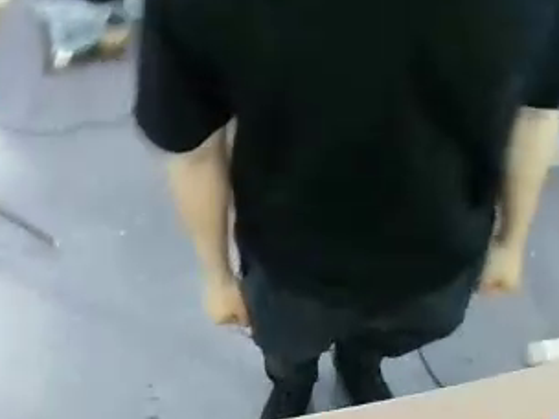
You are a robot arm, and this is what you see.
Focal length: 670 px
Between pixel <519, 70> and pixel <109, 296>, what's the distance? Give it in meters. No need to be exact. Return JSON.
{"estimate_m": 1.4}
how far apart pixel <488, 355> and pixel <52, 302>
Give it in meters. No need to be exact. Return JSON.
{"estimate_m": 1.2}
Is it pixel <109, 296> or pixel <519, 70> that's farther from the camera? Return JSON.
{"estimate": "pixel <109, 296>"}
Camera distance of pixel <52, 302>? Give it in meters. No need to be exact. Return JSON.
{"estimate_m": 1.7}
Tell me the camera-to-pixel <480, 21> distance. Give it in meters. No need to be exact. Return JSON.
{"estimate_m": 0.5}
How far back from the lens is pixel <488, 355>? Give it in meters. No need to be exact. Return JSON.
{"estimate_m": 1.7}
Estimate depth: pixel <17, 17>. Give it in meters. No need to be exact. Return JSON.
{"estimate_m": 2.3}
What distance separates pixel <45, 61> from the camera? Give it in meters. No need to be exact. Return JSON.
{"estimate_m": 2.1}
